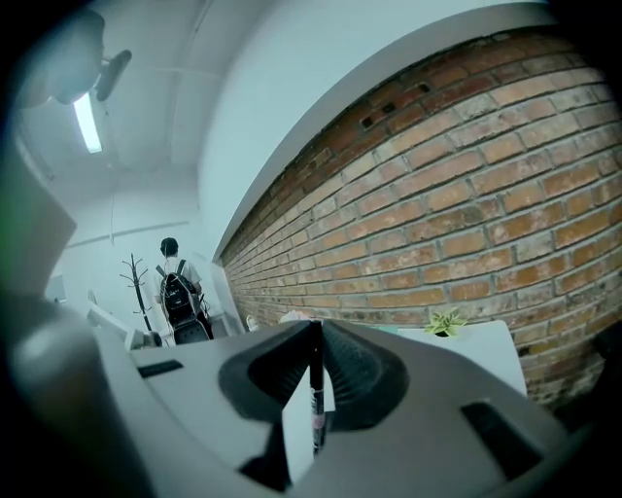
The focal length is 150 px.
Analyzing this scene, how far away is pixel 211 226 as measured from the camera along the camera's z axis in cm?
138.4

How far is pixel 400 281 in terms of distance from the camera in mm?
380

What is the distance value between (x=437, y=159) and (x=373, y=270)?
35.3cm

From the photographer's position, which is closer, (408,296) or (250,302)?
(408,296)

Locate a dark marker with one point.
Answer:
(316, 389)

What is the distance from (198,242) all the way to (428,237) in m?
2.574

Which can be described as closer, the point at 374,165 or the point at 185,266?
the point at 374,165

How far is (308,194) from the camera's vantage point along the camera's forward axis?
561 mm

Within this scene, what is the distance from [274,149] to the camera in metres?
0.432

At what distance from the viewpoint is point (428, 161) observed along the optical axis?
276 millimetres

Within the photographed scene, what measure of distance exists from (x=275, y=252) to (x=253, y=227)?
310 millimetres

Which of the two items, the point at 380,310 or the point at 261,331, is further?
the point at 380,310

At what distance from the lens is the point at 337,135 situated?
422mm

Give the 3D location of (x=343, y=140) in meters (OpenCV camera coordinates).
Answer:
(0.089, -0.355, 0.414)

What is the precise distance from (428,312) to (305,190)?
0.597 metres

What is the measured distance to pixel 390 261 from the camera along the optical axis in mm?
394

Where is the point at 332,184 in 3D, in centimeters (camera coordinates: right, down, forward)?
(5.7, -22.0, 47.9)

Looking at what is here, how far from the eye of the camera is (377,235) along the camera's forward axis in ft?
1.339
